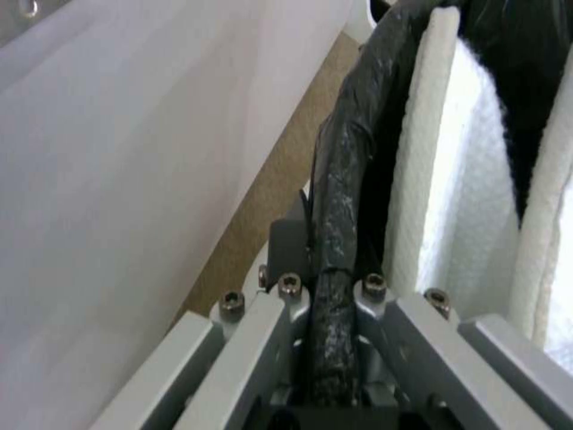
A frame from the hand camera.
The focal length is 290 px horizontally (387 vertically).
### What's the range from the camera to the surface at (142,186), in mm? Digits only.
296

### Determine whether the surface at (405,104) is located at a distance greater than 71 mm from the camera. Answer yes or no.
yes

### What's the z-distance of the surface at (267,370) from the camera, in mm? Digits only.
76

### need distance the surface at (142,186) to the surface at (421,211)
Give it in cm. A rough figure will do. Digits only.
27

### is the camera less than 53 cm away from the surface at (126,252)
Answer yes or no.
yes

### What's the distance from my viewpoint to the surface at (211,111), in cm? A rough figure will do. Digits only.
36

